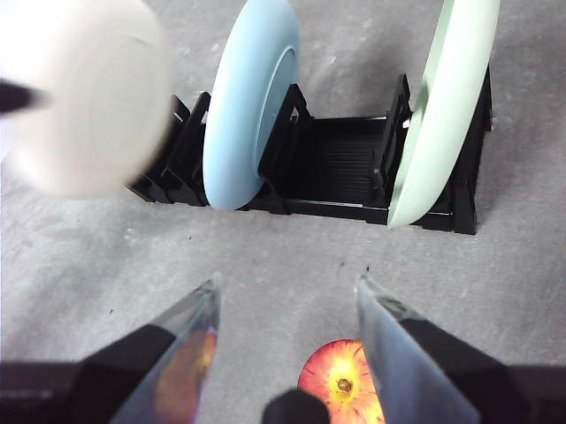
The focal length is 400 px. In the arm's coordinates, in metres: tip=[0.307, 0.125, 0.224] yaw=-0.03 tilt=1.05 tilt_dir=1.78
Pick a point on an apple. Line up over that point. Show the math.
Apple: at (334, 375)
Where the gripper would land: (398, 405)
Gap right in the picture ~ -0.031 m
Gap up in the picture ~ 0.010 m
Picture right, in the arm's axes = (cos(yaw), sin(yaw)) = (cos(-0.03), sin(-0.03)) = (1.000, -0.030)
Picture up, in the arm's axes = (-sin(yaw), cos(yaw)) = (0.030, 1.000)
Move = gap right * picture right + gap up * picture up = -0.031 * (1.000, -0.030) + 0.010 * (0.030, 1.000) = (-0.031, 0.011) m
Target = tip + move = (0.307, 0.125) + (-0.031, 0.011) = (0.276, 0.136) m
Distance to move = sqrt((-0.031)**2 + 0.011**2) = 0.033 m
Lined up before the move (within 0.02 m)? 0.033 >= 0.02, so no
